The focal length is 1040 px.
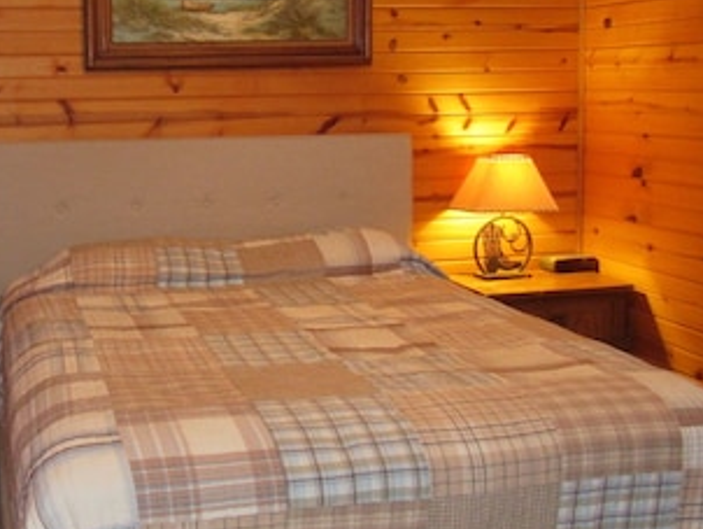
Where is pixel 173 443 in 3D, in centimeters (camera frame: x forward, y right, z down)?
(202, -35, 35)

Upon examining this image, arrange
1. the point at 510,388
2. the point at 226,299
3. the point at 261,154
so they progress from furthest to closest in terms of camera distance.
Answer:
the point at 261,154
the point at 226,299
the point at 510,388

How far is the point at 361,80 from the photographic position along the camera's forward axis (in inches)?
169

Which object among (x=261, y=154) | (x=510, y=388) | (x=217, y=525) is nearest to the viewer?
(x=217, y=525)

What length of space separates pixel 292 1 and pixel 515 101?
107 centimetres

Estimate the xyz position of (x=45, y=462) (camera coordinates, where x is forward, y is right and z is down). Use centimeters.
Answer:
(196, -58, 38)

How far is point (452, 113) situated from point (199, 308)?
66.4 inches

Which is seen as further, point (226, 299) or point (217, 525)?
point (226, 299)

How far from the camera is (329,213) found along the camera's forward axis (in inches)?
166

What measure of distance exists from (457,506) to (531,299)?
207cm

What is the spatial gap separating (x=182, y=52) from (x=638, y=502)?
250cm

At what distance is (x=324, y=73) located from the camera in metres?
4.24

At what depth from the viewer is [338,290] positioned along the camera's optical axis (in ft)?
11.7

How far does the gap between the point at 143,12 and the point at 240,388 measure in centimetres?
205

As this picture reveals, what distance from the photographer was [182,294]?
135 inches

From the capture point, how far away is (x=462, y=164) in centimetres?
448

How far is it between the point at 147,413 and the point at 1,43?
7.13 feet

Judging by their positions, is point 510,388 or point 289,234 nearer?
point 510,388

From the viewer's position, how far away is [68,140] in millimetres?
3897

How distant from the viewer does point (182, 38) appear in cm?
399

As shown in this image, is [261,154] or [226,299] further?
[261,154]

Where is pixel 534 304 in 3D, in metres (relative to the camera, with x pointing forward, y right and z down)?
(4.10, 0.68, 0.14)

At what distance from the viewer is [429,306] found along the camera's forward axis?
3.31 metres
